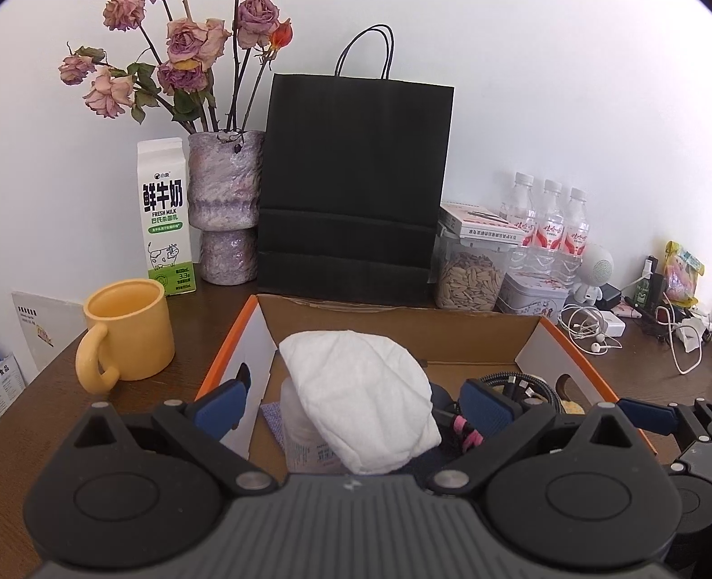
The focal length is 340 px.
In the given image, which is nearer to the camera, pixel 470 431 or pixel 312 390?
pixel 312 390

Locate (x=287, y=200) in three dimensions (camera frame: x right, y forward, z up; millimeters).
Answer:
(-98, 464, 128)

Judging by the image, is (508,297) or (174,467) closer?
(174,467)

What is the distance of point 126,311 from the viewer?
325 millimetres

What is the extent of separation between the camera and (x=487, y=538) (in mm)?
41

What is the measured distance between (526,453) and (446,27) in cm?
62.2

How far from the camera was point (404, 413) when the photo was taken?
17.5 cm

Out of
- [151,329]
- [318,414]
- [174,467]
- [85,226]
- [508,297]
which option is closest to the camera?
[174,467]

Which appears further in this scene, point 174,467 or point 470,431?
point 470,431

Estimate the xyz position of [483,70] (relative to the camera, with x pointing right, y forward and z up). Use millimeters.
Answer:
(219, 463, 380)

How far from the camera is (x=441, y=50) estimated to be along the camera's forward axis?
0.454 meters

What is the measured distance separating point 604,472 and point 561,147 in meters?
0.640

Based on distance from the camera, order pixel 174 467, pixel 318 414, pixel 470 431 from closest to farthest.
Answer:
pixel 174 467 < pixel 318 414 < pixel 470 431

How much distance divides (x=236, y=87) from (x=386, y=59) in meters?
0.235

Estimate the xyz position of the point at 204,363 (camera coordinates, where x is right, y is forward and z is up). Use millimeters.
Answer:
(-166, 336, -80)

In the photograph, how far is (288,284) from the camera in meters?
0.507

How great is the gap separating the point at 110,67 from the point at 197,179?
227mm

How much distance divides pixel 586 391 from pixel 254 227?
485 millimetres

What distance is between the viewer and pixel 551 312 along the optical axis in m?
0.489

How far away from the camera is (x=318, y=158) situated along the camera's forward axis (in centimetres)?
44.1

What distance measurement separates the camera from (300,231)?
0.478 metres

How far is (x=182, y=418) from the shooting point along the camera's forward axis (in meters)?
0.080

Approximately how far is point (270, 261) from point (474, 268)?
0.307 m
